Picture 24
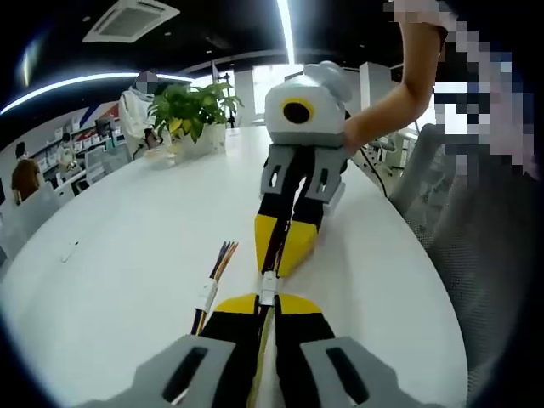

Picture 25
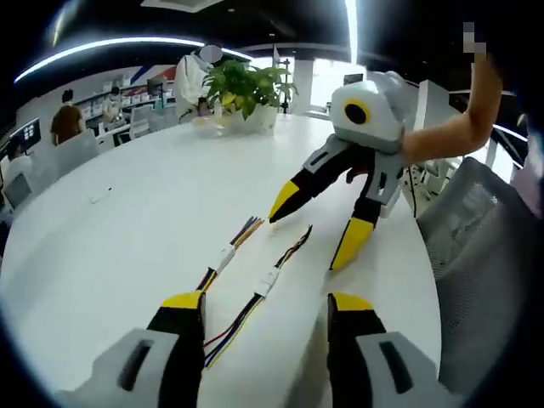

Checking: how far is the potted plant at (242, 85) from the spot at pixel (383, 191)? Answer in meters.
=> 0.603 metres
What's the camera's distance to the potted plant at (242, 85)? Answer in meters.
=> 0.520 metres
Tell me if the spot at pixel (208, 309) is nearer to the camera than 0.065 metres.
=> no
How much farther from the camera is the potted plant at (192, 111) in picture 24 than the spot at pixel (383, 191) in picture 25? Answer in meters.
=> 0.365 metres
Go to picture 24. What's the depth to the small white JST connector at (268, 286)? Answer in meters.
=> 0.127 metres
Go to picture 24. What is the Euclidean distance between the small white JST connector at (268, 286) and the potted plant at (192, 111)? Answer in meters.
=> 0.619 metres
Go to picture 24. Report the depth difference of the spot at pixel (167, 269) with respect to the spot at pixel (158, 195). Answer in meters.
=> -0.188 metres
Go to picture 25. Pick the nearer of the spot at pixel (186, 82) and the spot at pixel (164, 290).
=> the spot at pixel (164, 290)
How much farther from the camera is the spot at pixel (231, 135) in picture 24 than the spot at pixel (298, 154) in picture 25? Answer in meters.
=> 0.660 metres
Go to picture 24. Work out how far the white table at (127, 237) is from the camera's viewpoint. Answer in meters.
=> 0.225 metres
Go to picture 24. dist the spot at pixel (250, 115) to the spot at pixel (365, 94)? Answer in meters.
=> 3.353 metres
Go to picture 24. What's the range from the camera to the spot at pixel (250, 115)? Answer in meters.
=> 4.489 metres
